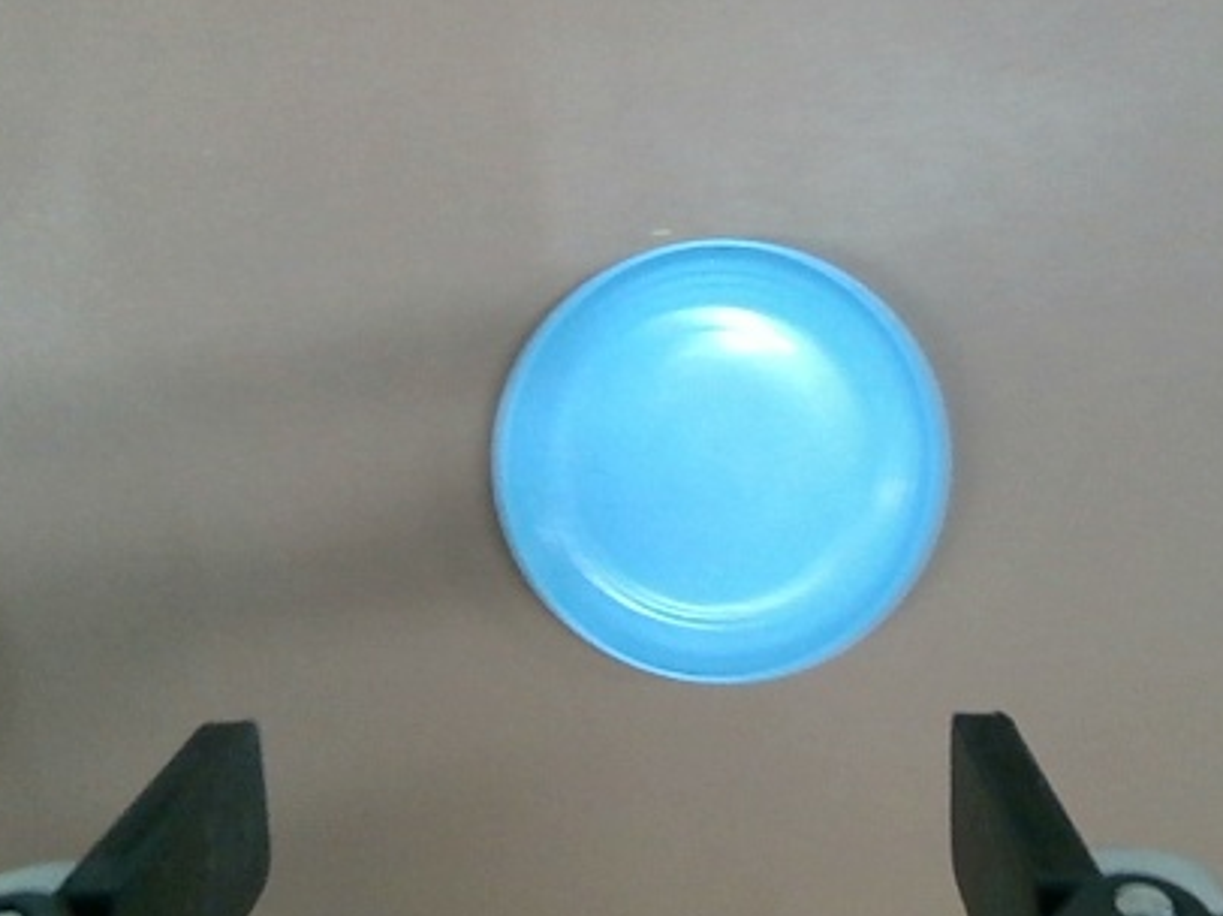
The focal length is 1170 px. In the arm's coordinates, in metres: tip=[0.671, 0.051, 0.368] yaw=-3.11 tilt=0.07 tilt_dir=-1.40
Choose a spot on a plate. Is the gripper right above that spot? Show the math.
Plate: at (721, 456)
Going straight down, the gripper lands at: (662, 408)
Gap right in the image ≈ 0.026 m
Gap up in the image ≈ -0.022 m
Image right, in the arm's axes = (cos(yaw), sin(yaw)) = (cos(-3.11), sin(-3.11)) = (-1.000, -0.032)
Image up, in the arm's axes = (-sin(yaw), cos(yaw)) = (0.032, -1.000)
Move = gap right * image right + gap up * image up = 0.026 * (-1.000, -0.032) + (-0.022) * (0.032, -1.000) = (-0.027, 0.021) m
Goal = tip + move = (0.671, 0.051) + (-0.027, 0.021) = (0.644, 0.072) m
Distance to move = sqrt((-0.027)^2 + 0.021^2) = 0.034 m
Lined up (within 0.02 m)? 0.034 >= 0.02, so no
